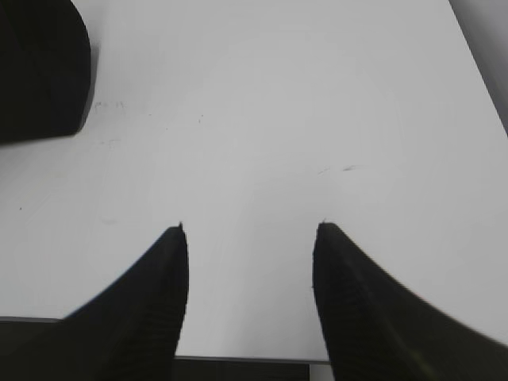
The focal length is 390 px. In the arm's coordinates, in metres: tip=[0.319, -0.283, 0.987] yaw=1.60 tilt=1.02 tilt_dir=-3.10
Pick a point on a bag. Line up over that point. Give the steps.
Bag: pixel (40, 67)
Where the gripper would land: (253, 370)
Gap right in the picture: about -0.190 m
Gap up in the picture: about 0.243 m
Picture right, in the arm's axes = (cos(yaw), sin(yaw)) = (cos(1.60), sin(1.60)) = (-0.029, 1.000)
Picture up, in the arm's axes = (-sin(yaw), cos(yaw)) = (-1.000, -0.029)
Move = gap right * picture right + gap up * picture up = -0.190 * (-0.029, 1.000) + 0.243 * (-1.000, -0.029) = (-0.237, -0.197) m
New position = tip + move = (0.319, -0.283) + (-0.237, -0.197) = (0.082, -0.480) m
Distance to move = sqrt((-0.237)^2 + (-0.197)^2) = 0.308 m
Lined up before moving (within 0.02 m)? 0.308 >= 0.02, so no
